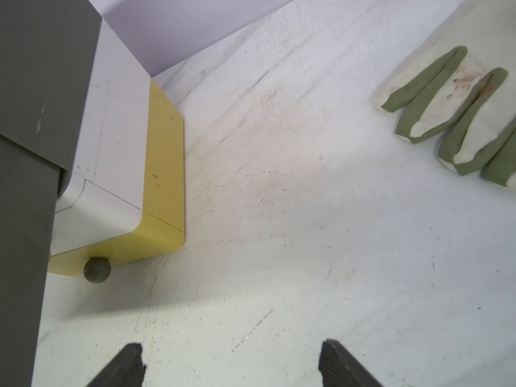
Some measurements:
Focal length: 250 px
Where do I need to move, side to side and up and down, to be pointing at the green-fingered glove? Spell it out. Twenty-two centimetres to the right; nine centimetres up
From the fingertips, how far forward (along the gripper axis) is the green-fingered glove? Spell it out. Seventeen centimetres
